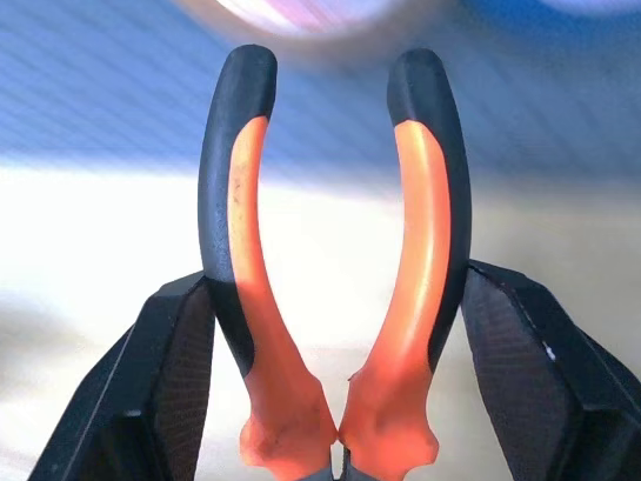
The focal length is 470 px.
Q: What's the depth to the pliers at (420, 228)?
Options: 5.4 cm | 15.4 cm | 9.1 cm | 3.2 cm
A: 9.1 cm
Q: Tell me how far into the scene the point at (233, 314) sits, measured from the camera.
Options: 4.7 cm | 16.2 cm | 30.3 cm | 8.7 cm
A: 8.7 cm
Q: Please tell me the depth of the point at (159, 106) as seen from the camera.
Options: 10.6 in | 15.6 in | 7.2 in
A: 10.6 in
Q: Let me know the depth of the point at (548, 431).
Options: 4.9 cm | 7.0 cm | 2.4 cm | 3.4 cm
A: 7.0 cm
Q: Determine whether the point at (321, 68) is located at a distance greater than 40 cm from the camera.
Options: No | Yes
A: No
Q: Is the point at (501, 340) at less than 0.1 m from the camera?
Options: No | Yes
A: Yes
